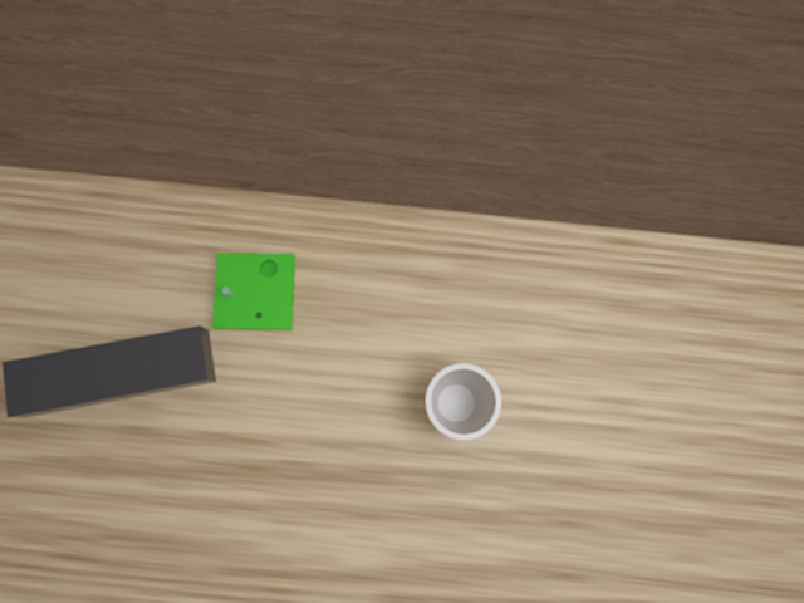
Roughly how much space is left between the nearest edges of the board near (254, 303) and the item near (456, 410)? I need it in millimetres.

121 mm

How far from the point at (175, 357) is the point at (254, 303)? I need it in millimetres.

73 mm

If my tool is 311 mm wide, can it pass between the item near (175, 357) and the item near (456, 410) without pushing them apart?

no

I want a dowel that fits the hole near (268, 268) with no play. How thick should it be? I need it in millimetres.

15 mm

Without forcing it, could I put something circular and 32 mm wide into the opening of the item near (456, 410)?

yes

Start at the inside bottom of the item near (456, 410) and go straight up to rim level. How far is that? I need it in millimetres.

56 mm

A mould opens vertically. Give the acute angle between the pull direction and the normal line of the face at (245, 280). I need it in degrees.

0°

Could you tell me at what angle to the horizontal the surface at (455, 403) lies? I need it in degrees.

0°

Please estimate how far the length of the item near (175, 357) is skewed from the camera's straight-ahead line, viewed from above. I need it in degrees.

75°

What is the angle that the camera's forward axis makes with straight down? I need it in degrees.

10°

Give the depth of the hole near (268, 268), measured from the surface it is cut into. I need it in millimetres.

8 mm

